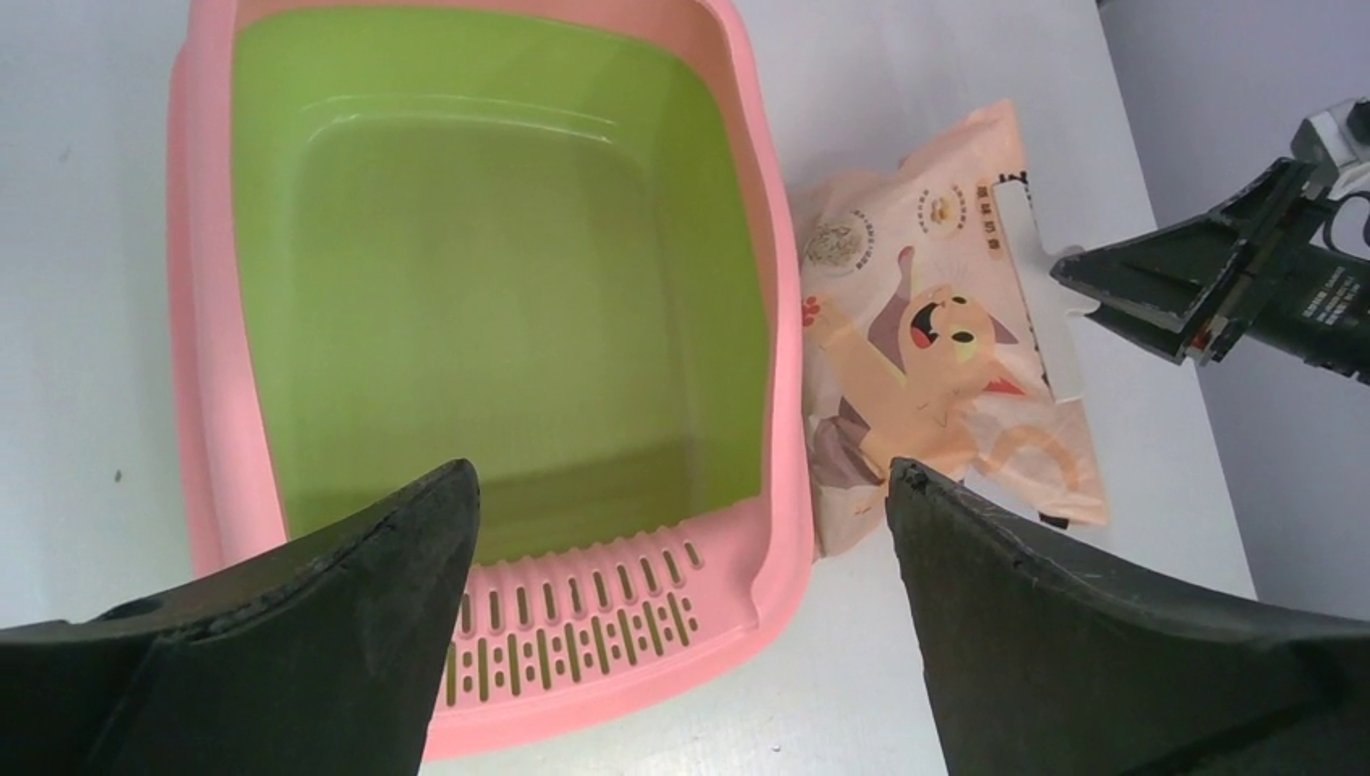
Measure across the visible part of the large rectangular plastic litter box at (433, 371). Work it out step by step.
Actual span ≈ 26.2 cm
Edges: (176, 386), (801, 352)
Span in the image = √((801 - 176)² + (386 - 352)²) = 626 px
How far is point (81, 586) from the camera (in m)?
0.320
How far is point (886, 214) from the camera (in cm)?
44.6
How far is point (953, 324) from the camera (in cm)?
44.9
